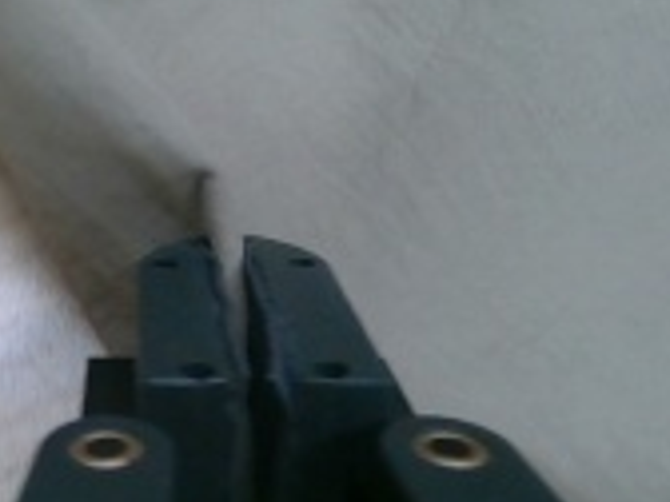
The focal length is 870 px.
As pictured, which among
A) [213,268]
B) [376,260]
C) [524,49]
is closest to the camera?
[213,268]

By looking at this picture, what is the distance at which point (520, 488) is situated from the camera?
70 millimetres

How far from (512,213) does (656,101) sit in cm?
4.1

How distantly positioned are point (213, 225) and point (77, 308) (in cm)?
2.1

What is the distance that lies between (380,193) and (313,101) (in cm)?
1.8

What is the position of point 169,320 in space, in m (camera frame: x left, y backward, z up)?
(0.016, -0.084, -0.007)

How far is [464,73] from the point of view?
14.4 centimetres

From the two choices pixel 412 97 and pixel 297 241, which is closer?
pixel 297 241

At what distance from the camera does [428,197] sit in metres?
0.13

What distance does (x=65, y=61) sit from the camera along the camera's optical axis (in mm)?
108

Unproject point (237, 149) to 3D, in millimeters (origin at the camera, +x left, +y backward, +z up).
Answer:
(14, -120, 14)

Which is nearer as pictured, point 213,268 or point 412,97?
point 213,268

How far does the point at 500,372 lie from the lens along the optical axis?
11.5cm

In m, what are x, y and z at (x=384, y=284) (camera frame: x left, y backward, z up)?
(-0.006, -0.117, -0.004)

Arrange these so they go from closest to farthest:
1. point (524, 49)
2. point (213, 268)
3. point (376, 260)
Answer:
point (213, 268) < point (376, 260) < point (524, 49)

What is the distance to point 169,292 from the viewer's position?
8.9 cm

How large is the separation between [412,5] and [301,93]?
31 millimetres

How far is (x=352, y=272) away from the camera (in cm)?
11.6

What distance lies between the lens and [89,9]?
125 millimetres

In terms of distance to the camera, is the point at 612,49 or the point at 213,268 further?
the point at 612,49

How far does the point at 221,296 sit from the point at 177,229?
19mm

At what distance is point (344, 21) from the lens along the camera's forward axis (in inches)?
5.66
